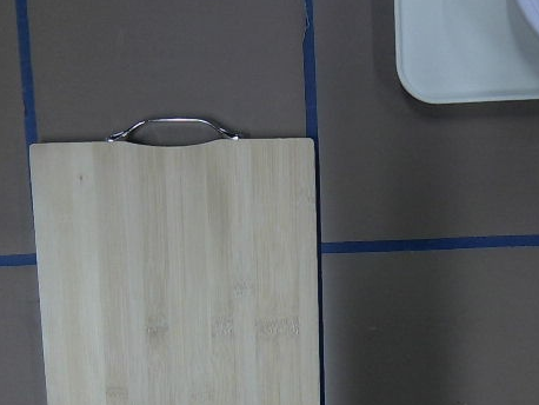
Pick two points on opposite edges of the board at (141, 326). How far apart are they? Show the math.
Real size ≈ 23.7 cm
Edges: (42, 329), (316, 323)
Apparent size = √((316 − 42)² + (329 − 323)²) = 274 px
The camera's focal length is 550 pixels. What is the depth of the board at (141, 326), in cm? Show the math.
Depth = focal length × real size / apparent size = 550 × 23.7 / 274 = 47.6 cm
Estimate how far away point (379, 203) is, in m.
0.474
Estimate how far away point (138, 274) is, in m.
0.466
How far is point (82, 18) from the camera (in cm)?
45.4
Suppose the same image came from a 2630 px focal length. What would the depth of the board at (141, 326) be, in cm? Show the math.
Depth = focal length × real size / apparent size = 2630 × 23.7 / 274 = 227.5 cm
